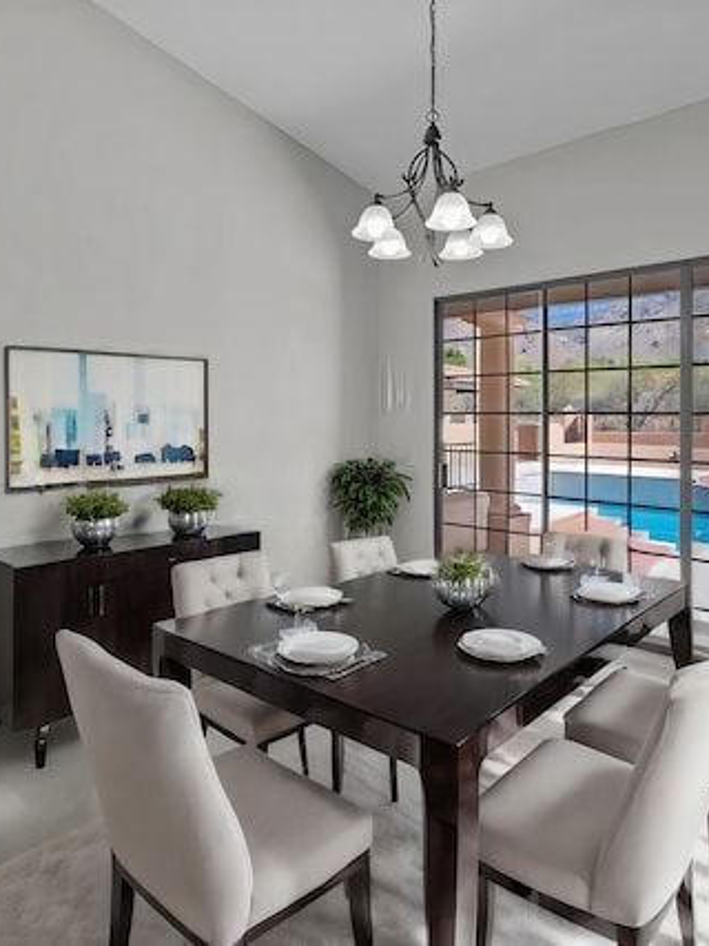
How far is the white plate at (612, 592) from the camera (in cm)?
256.8
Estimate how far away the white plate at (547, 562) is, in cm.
316.2
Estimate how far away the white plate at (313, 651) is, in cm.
198.9
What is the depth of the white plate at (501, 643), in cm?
200.4
